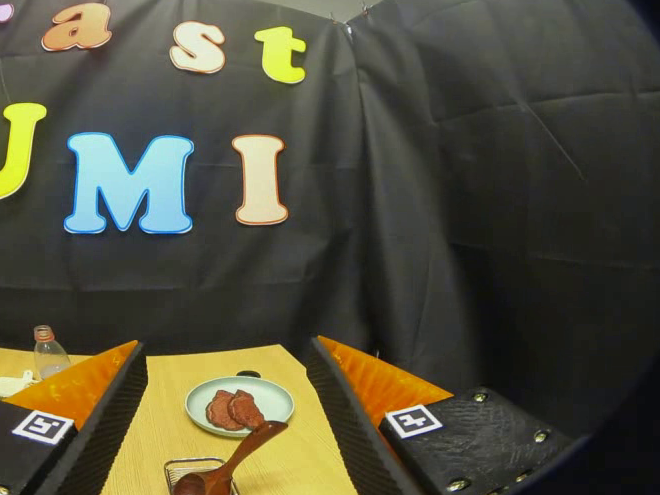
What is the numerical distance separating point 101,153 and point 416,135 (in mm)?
899

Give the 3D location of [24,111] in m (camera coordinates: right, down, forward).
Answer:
(-0.752, -0.390, 0.466)

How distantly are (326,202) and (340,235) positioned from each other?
4.88 inches

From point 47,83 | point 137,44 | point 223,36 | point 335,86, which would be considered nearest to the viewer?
point 47,83

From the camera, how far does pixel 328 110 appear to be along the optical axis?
101.8 cm

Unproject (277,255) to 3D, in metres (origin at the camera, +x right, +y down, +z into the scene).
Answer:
(-0.151, 0.026, 0.923)

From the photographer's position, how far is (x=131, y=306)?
0.70m

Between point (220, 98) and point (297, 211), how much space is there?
45.1 cm

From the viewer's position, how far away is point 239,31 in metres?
0.85

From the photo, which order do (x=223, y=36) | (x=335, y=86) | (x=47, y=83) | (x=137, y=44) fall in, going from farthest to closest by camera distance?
(x=335, y=86) → (x=223, y=36) → (x=137, y=44) → (x=47, y=83)

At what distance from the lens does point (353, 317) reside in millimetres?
943

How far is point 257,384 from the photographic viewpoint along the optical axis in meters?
0.57

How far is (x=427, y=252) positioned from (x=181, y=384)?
2.292ft

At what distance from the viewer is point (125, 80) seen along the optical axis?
63.7cm

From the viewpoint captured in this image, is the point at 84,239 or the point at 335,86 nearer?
the point at 84,239

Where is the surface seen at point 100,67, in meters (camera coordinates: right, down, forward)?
(-0.596, -0.570, 0.585)

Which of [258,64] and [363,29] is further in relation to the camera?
[363,29]

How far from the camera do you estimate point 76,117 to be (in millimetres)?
568

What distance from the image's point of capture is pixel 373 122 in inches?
38.52

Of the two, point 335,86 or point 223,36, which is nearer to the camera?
point 223,36

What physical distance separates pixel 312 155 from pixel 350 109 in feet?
0.82

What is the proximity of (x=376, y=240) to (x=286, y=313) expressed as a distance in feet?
1.16

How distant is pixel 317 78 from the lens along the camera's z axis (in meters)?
1.00
